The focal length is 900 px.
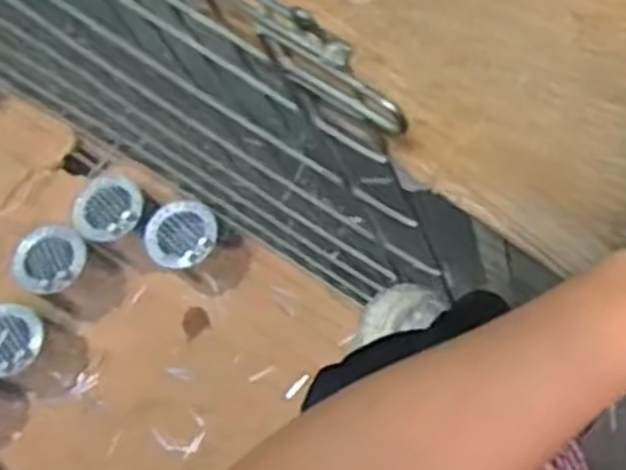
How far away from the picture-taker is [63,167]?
136.3 cm

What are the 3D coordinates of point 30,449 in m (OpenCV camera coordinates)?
(-0.335, 0.269, 1.236)

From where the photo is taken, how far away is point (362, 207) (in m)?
0.687

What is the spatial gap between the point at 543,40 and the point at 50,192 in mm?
957

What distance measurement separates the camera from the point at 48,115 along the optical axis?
1422 mm

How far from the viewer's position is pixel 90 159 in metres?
1.401

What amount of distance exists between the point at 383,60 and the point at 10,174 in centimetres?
96.0

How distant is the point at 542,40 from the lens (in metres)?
0.526

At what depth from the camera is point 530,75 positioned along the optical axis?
1.705 feet

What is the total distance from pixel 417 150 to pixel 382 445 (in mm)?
212

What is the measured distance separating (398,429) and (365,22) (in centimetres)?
28.5

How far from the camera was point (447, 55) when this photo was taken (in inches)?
21.06

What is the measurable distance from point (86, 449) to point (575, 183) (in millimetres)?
916

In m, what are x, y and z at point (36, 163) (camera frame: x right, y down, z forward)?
(-0.358, -0.093, 1.389)

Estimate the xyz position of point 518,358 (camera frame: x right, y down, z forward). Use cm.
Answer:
(8.2, 4.9, 35.4)

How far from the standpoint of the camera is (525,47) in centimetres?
52.7

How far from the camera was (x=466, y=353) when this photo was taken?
36.5cm
